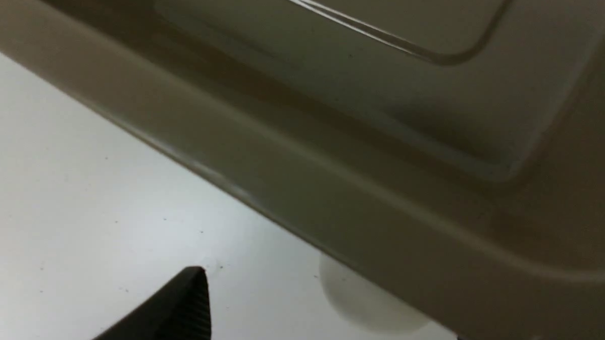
For the point at (x=520, y=47) and the point at (x=91, y=207), which is farther from the camera? Reply in plain English.
=> The farther one is the point at (x=91, y=207).
How far does the camera sit from the point at (x=534, y=221)? [cm] Reply in plain English.
=> Its depth is about 15.4cm.
how much behind the point at (x=458, y=183) is the point at (x=78, y=312)
[cm] Reply in plain English.
=> About 3.3cm.
From the camera's viewpoint, is the point at (x=599, y=158) closer in than the point at (x=88, y=170)? Return a boolean.
=> true
